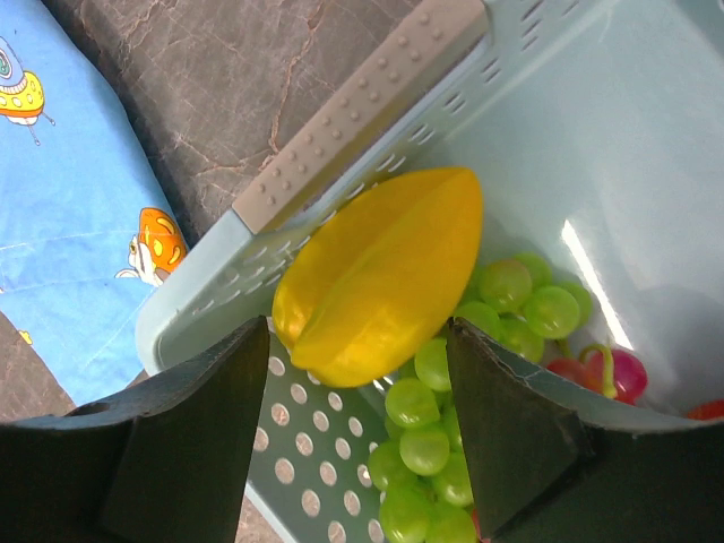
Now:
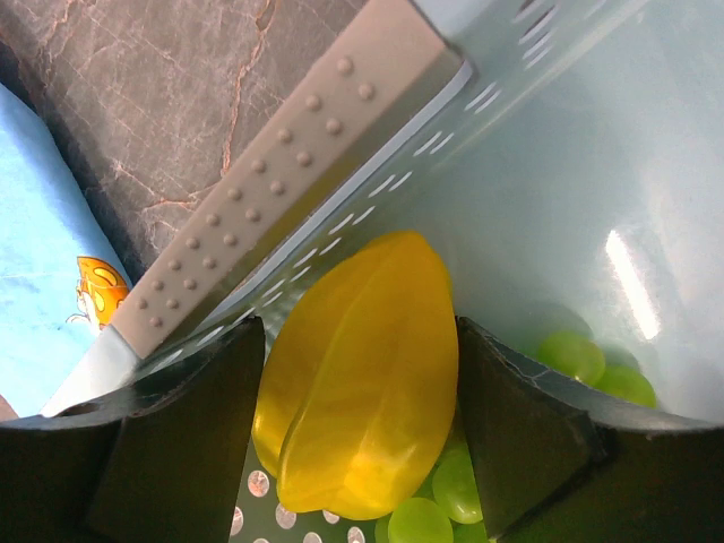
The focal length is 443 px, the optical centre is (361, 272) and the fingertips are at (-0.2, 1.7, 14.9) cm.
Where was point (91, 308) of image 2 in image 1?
[146, 257]
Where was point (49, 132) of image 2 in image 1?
[123, 108]
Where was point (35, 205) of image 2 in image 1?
[112, 163]
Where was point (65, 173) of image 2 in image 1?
[135, 140]
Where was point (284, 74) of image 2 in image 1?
[328, 62]
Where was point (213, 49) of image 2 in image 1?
[270, 42]
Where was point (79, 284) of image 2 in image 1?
[135, 238]
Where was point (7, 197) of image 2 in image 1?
[86, 158]
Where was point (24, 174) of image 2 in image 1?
[106, 138]
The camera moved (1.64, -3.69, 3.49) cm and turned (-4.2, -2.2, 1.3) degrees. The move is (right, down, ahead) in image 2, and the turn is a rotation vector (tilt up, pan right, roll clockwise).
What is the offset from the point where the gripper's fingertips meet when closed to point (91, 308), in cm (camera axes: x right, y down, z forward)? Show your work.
Same point in image 1: (146, 257)
Lens distortion: small
With the camera's turn undone = (146, 257) rotated by (4.2, 2.2, -1.3) degrees = (165, 230)
Disparity in y = 230 - 308 = -78 px
Pixels from centre = 230 - 272 = -42 px
Depth = (focal length · move down - pixels from centre · move ahead) / disparity = (443 · (-3.69) - (-42) · 3.49) / (-78) = (-1634.67 - (-146.58)) / (-78) = -1488.09 / (-78) = 19.1 cm
Right of the camera = (x - centre x) · depth / focal length = (91 - 361) · 19.1 / 443 = -11.6 cm
Down from the camera = (y - centre y) · depth / focal length = (308 - 272) · 19.1 / 443 = 1.6 cm
Offset = (right, down, depth) - fingertips = (-11.6, 1.6, 19.1) - (-0.2, 1.7, 14.9) = (-11.4, -0.1, 4.2) cm
Would the fingertips close on that exact spot? no
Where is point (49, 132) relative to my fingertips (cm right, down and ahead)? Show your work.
Same point in image 1: (123, 108)
Lens distortion: small
With the camera's turn undone = (123, 108) rotated by (4.2, 2.2, -1.3) degrees = (134, 79)
Disparity in x = 134 - 49 = 85 px
Pixels from centre = 134 - 361 = -227 px
Depth = (focal length · move right - pixels from centre · move ahead) / disparity = (443 · 1.64 - (-227) · 3.49) / 85 = (726.52 - (-792.23)) / 85 = 1518.75 / 85 = 17.9 cm
Right of the camera ≈ -12.8 cm
Down from the camera ≈ -5.7 cm
Offset = (right, down, depth) - fingertips = (-12.8, -5.7, 17.9) - (-0.2, 1.7, 14.9) = (-12.6, -7.4, 3.0) cm
Would the fingertips close on that exact spot? no
